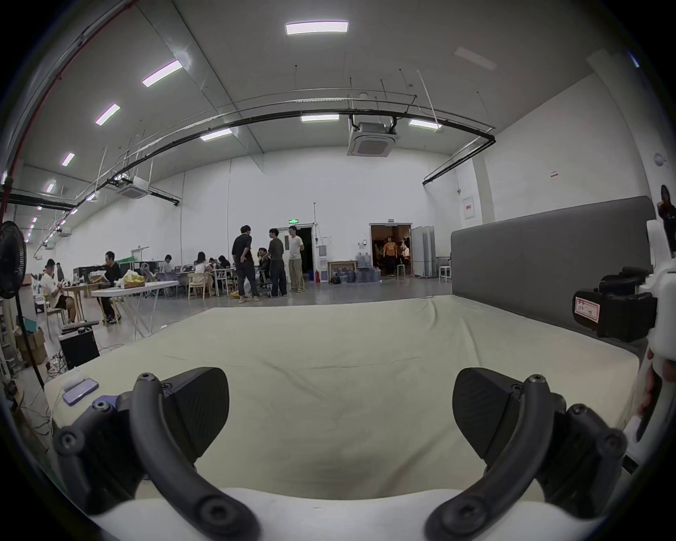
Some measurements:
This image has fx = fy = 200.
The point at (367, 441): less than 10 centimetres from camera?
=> No
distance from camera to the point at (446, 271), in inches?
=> 246.0 inches
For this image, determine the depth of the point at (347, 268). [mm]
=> 6892 millimetres
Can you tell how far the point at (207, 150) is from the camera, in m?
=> 5.747 metres
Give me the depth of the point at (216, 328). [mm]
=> 951 millimetres
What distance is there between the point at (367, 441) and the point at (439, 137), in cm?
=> 876.2 centimetres
